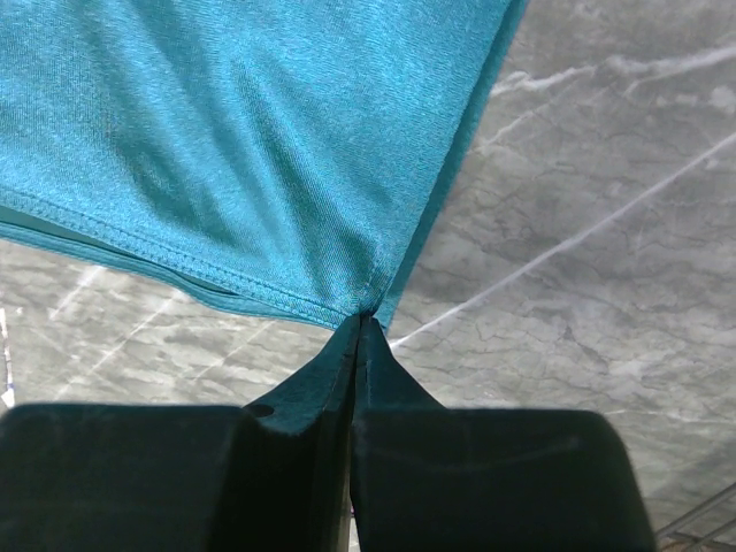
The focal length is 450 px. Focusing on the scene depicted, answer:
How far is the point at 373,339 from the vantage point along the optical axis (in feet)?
0.391

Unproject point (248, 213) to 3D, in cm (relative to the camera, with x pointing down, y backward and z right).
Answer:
(-2.1, -15.4, -4.4)

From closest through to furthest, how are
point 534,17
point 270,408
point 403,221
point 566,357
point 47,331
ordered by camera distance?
point 270,408 < point 534,17 < point 403,221 < point 566,357 < point 47,331

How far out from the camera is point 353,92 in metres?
0.128

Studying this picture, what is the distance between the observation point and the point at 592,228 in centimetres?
14.8

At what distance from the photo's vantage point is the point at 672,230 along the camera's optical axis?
5.72 inches

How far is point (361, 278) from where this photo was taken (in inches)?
6.45

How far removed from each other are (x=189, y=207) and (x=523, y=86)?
0.114m

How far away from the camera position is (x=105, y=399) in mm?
233

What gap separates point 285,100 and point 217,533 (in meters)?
0.122

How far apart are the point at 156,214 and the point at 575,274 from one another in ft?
0.492

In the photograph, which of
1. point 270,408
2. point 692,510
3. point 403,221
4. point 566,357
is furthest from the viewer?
point 692,510

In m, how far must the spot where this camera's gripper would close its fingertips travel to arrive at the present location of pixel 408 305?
0.032

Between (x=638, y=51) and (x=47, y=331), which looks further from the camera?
(x=47, y=331)

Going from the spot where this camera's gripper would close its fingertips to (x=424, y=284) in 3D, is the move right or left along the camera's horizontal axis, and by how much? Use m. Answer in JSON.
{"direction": "right", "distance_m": 0.023}

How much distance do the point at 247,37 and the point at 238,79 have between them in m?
0.012

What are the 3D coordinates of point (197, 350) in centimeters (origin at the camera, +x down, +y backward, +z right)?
(3.4, -20.3, -8.1)

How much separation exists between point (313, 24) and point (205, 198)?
0.222 feet

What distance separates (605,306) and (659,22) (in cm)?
9.4

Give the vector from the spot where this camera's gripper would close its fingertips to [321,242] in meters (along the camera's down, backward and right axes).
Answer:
(-0.029, -0.007, -0.014)

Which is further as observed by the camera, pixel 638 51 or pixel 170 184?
pixel 170 184

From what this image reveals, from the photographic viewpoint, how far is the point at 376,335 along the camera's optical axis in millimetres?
123

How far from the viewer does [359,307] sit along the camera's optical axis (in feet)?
0.561

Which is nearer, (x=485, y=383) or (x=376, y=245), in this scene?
(x=376, y=245)

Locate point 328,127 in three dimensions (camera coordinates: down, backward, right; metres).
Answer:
(-0.044, -0.134, -0.014)

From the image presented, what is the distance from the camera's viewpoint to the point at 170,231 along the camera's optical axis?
163 mm

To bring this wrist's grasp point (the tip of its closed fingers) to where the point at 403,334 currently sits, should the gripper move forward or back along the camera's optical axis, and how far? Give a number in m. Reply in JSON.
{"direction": "forward", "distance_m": 0.035}
